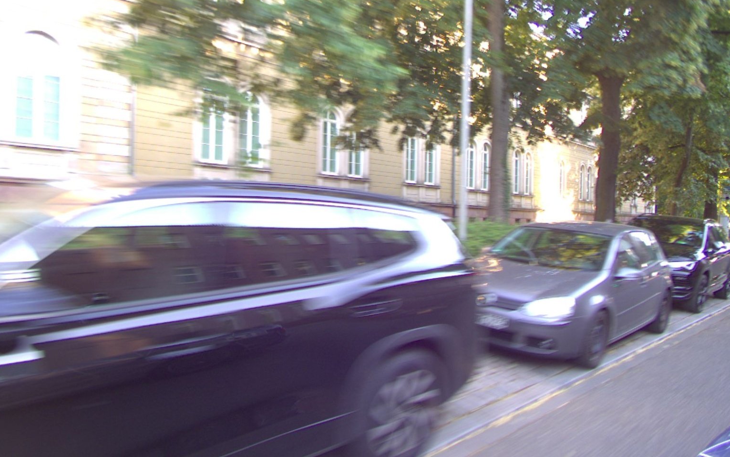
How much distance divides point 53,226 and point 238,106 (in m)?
4.06

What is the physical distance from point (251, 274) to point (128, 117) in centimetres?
1445

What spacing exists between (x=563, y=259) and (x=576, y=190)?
1645 inches

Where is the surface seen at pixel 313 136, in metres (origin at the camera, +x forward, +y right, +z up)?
(22.21, -2.44, 4.17)

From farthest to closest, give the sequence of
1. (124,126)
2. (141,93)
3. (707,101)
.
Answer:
(707,101) > (124,126) > (141,93)

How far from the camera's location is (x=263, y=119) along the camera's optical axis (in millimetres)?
20333

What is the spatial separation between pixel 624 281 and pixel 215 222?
4.92 metres

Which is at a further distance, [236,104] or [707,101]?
[707,101]

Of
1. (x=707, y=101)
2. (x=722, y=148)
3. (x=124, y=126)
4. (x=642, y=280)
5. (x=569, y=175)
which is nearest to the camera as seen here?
(x=642, y=280)

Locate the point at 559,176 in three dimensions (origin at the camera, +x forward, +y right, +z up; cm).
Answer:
(4142, 1643, 423)

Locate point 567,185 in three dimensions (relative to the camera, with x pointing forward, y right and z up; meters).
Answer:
(42.64, 17.61, 3.69)

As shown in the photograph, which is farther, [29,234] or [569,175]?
[569,175]

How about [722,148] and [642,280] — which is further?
[722,148]

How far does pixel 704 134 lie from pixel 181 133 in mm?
26361

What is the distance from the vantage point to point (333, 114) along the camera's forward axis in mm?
6077

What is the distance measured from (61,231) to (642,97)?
21.8 meters

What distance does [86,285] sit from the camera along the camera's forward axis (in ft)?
10.0

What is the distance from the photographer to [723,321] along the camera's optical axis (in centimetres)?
794

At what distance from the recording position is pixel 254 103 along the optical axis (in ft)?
16.8

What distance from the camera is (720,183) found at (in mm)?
24992

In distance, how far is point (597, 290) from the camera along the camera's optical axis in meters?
5.04

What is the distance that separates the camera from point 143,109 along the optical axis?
1657cm

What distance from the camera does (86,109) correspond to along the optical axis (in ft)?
48.4
